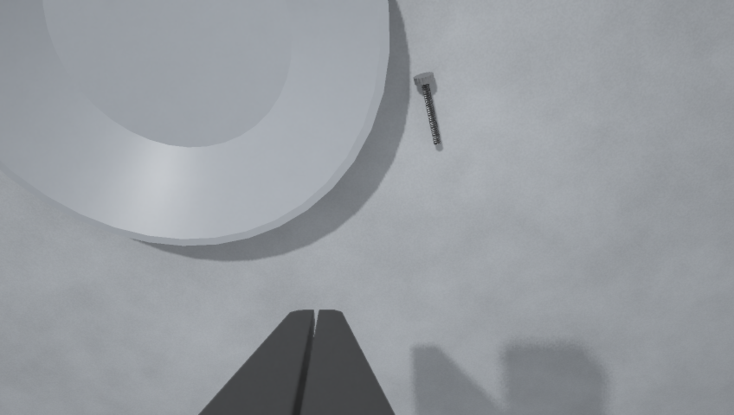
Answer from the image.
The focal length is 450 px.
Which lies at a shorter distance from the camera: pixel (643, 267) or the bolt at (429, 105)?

The bolt at (429, 105)

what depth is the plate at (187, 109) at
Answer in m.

Roughly 0.164 m

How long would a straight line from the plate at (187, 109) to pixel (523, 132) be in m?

Roughly 0.127 m

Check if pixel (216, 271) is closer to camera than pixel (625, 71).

No

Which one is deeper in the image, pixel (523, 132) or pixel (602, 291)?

Pixel (602, 291)

